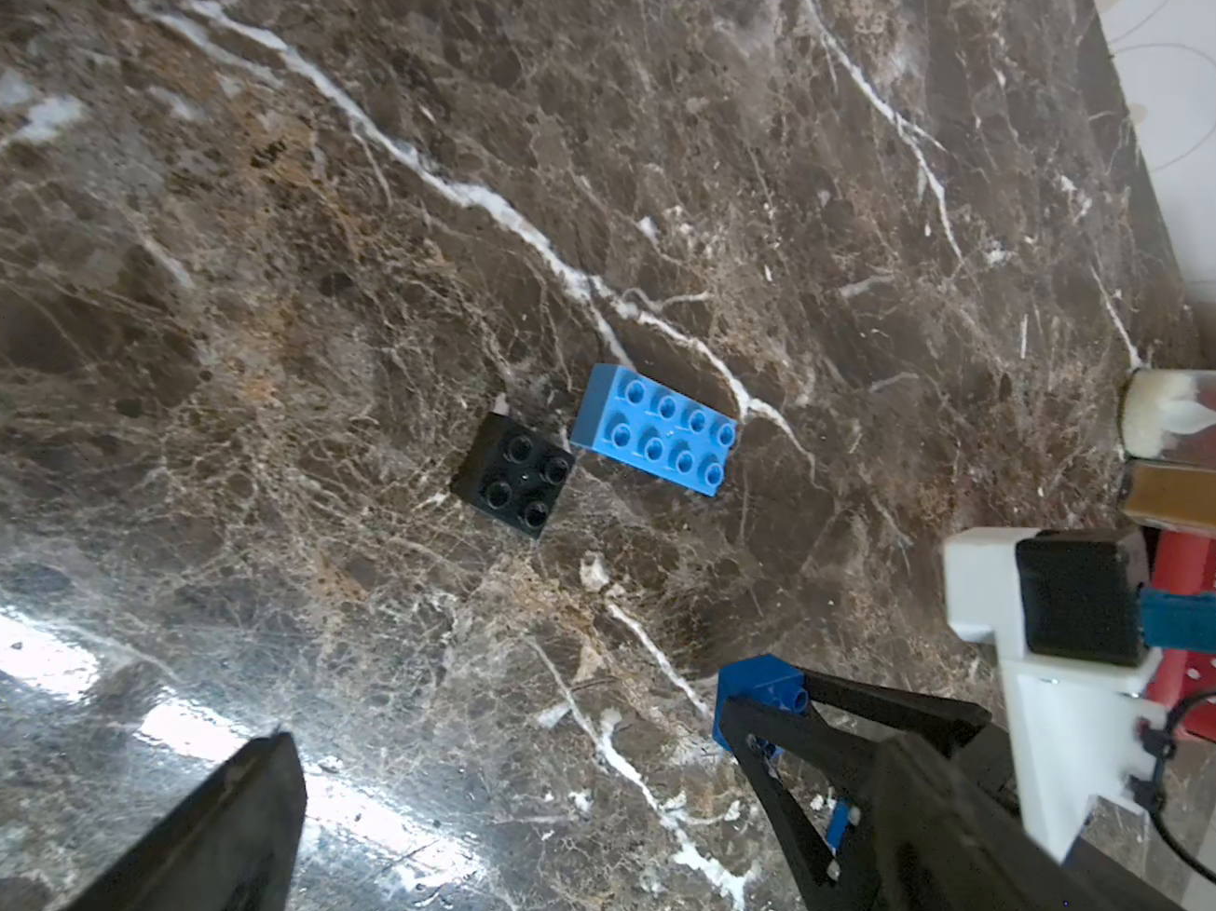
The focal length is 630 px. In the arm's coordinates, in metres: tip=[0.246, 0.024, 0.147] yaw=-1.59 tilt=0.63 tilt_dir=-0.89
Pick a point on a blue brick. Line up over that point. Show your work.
Blue brick: pixel (641, 425)
Spot straight below the gripper: (384, 541)
Gap right in the picture ≈ 0.093 m
Gap up in the picture ≈ 0.035 m
Picture right, in the arm's axes = (cos(yaw), sin(yaw)) = (cos(-1.59), sin(-1.59)) = (-0.019, -1.000)
Picture up, in the arm's axes = (-sin(yaw), cos(yaw)) = (1.000, -0.019)
Move = gap right × picture right + gap up × picture up = 0.093 × (-0.019, -1.000) + 0.035 × (1.000, -0.019) = (0.033, -0.094) m
Goal = tip + move = (0.246, 0.024) + (0.033, -0.094) = (0.279, -0.070) m
Distance to move = √(0.033² + (-0.094)²) = 0.100 m
Lined up to begin with (within 0.02 m)? 0.100 ≥ 0.02, so no
